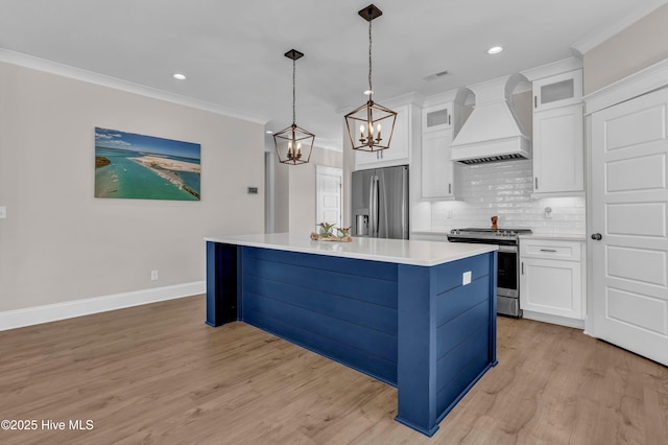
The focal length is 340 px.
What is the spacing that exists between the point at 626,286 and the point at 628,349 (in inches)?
19.3

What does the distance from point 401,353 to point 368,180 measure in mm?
3247

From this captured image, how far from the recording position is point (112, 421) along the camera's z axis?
1.83 m

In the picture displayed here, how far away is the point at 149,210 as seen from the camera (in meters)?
4.27

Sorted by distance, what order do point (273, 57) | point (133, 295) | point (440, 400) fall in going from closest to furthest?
1. point (440, 400)
2. point (273, 57)
3. point (133, 295)

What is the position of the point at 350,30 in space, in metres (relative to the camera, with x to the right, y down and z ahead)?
(0.14, -1.61, 2.90)

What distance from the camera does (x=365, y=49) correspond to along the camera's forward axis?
3.24m

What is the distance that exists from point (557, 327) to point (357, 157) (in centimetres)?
320

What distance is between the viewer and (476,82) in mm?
4023

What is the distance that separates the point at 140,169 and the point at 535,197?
457 cm

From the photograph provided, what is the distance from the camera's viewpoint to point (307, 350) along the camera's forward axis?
2.75 m

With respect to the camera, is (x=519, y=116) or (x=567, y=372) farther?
(x=519, y=116)

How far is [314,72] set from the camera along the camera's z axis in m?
3.77

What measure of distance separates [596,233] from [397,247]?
202cm

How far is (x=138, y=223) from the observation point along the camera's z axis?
417 cm

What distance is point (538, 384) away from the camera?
87.2 inches

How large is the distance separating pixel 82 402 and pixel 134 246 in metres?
2.44

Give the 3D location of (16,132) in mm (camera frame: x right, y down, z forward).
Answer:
(-3097, -880, 3357)

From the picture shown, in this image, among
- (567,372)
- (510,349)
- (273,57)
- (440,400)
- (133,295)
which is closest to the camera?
(440,400)

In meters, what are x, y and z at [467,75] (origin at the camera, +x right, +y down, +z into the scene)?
(1.49, -1.64, 3.86)

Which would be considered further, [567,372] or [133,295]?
[133,295]

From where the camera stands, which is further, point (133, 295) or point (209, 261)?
point (133, 295)

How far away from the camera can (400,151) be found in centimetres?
461
